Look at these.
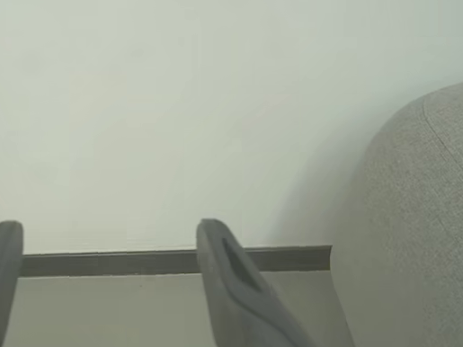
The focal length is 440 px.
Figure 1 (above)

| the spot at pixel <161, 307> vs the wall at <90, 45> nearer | the wall at <90, 45> |
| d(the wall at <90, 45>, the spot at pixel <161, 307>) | 376 millimeters |
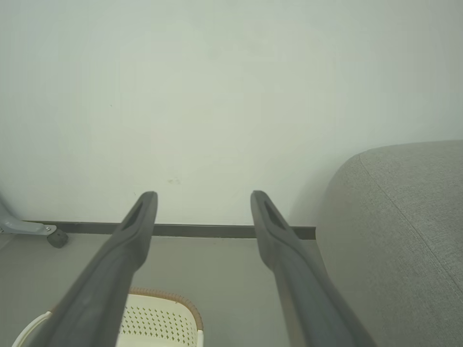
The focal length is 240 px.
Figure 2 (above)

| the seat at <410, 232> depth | 288 millimeters |
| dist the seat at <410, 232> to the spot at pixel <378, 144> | 295 millimeters |
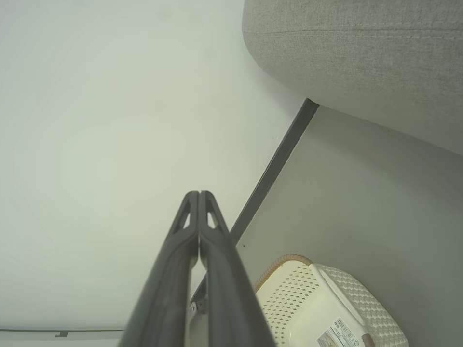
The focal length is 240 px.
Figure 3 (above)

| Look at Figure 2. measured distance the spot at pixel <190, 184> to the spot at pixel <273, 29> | 391 millimeters |
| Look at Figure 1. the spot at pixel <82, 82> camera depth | 497 millimeters |
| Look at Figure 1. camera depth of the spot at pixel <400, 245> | 381 millimeters |
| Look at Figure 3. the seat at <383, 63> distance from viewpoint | 201 millimeters |
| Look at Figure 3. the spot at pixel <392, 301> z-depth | 411 millimeters |
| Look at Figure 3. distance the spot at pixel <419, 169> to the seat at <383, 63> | 318 millimeters |
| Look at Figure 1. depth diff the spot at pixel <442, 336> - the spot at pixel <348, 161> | -264 millimeters |
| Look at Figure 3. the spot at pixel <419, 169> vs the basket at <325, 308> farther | the basket at <325, 308> |
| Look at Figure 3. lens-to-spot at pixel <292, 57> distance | 313 millimeters |
